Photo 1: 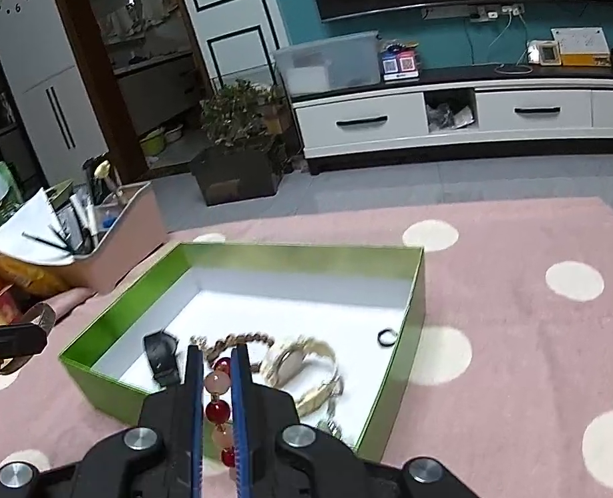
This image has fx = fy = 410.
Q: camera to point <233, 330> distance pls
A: ~419 millimeters
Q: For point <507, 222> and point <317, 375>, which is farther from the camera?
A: point <507, 222>
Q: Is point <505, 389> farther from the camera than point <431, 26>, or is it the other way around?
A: point <431, 26>
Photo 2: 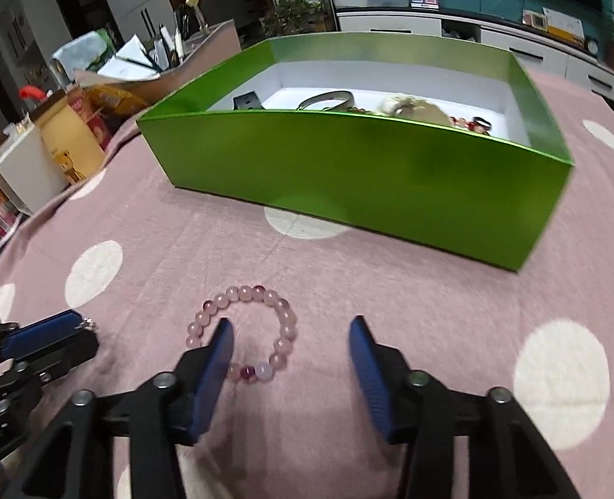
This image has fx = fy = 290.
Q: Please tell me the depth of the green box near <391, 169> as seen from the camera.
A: ~124 millimeters
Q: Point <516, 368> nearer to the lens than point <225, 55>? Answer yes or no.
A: yes
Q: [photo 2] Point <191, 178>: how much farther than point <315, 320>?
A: ~72 millimeters
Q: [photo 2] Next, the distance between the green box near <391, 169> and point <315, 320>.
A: ~79 millimeters
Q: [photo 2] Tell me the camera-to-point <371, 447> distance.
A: ~97 millimeters
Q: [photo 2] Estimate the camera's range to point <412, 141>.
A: ~107 millimeters
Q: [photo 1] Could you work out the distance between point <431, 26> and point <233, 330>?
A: ~1925 millimeters
